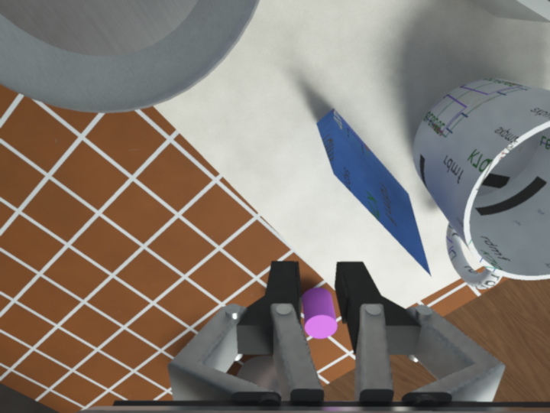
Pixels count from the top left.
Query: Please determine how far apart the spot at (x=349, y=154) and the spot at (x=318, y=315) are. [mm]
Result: 144
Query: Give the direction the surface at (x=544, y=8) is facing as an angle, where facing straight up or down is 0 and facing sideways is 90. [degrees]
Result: 0
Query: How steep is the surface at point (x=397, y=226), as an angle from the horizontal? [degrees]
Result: 79
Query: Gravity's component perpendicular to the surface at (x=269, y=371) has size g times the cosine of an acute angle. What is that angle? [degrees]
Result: 75
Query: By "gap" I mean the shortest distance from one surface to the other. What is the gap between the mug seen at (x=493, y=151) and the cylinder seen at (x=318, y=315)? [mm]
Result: 101
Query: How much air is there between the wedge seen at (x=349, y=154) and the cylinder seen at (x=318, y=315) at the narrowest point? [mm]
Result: 96
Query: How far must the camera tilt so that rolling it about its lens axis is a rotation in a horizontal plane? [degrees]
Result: 29
